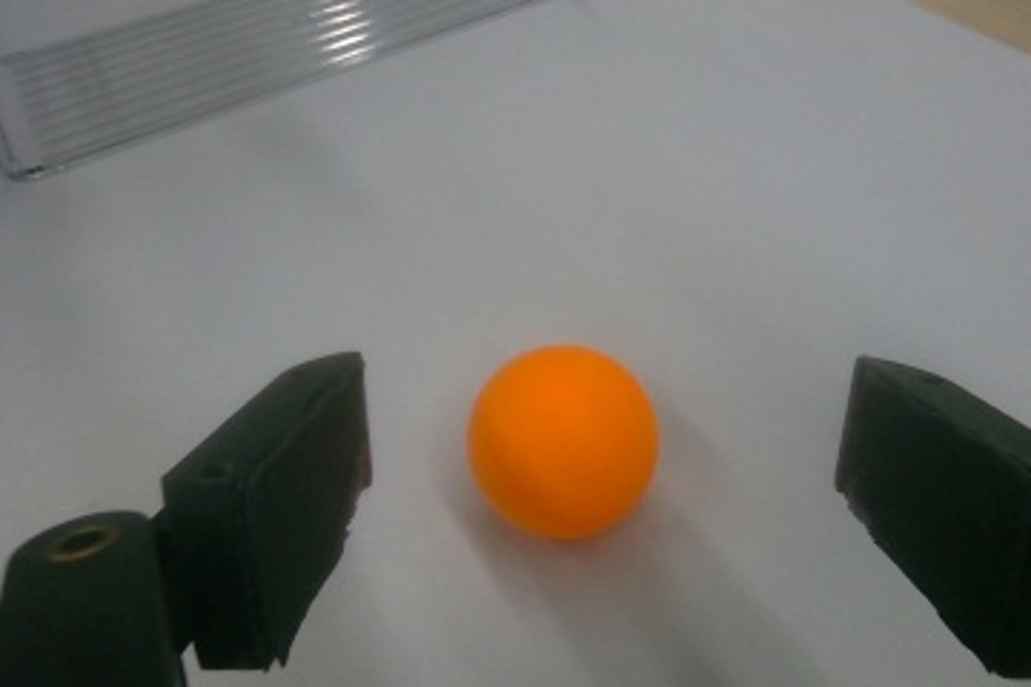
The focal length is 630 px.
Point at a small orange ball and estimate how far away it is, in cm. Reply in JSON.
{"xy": [562, 439], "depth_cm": 11.8}
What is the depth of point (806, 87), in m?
0.25
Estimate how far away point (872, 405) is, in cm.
8.7
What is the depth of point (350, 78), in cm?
25.3
